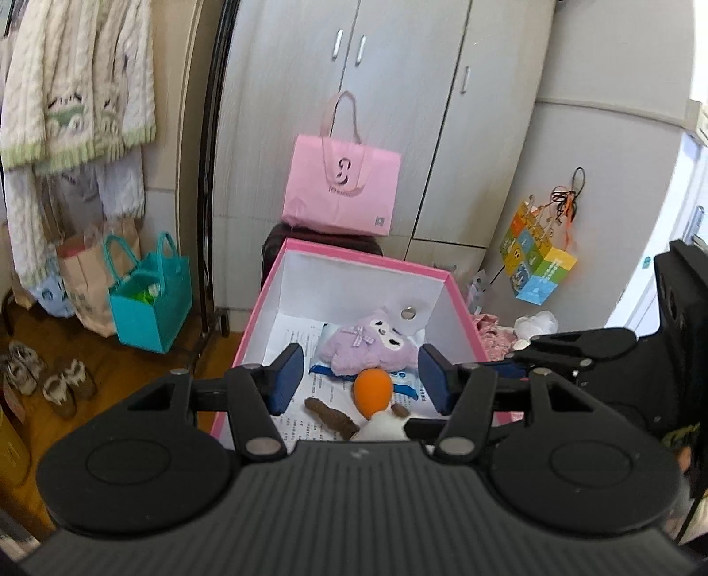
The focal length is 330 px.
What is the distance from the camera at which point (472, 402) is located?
78 millimetres

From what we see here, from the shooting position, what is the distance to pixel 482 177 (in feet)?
3.689

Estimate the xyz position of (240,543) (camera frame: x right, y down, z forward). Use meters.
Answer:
(-0.018, 0.041, 0.035)

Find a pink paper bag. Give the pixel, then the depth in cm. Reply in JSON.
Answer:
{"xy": [340, 190], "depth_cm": 93.6}

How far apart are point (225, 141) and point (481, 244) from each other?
1027 millimetres

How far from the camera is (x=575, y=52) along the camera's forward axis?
2.526 ft

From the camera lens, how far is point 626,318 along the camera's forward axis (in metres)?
0.656

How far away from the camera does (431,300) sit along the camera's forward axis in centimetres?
42.2

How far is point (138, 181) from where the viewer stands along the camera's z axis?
967mm

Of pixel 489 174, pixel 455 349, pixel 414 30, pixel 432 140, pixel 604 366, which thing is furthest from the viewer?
pixel 489 174

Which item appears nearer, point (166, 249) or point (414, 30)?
point (414, 30)

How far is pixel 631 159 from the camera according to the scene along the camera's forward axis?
1.974ft

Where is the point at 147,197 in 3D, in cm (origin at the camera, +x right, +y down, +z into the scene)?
(-79.8, -28.7, 104.6)

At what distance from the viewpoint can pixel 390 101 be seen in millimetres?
936

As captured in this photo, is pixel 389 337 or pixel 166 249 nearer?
pixel 389 337

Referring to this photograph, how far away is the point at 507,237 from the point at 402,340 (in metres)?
0.838

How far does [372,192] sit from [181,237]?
2.532 ft

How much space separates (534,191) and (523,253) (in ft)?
0.974
